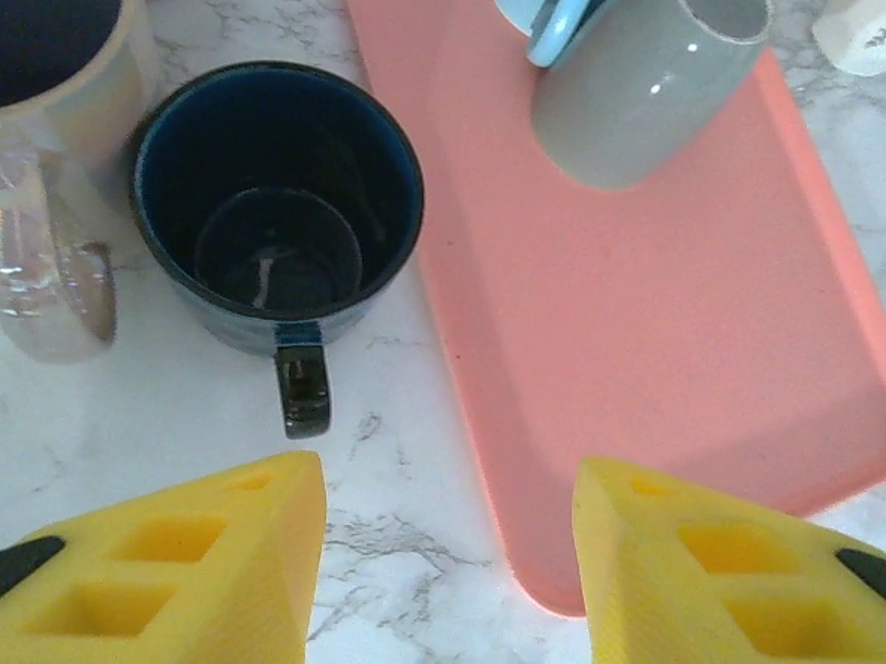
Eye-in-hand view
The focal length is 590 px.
Prompt: What's the sideways correction so the jaws line up with the dark blue mug at [276, 208]? Tell me briefly.
Response: For the dark blue mug at [276, 208]: 8.0 centimetres left.

Prompt: How far do I shift left or right to line up with the pale mug at [44, 142]? Tell me briefly.
Response: 10.4 centimetres left, roughly.

Prompt: quick one: wrist camera frame, up or down for the fingers to point at the pale mug at [44, 142]
Answer in a sentence.
Response: I'd say up.

Prompt: how far till the fingertips are even with the dark blue mug at [276, 208]
Tell me briefly.
Response: 17.8 centimetres from the fingertips.

Prompt: After going 13 centimetres forward, am I still short of the pale mug at [44, 142]? True or false?
Response: false

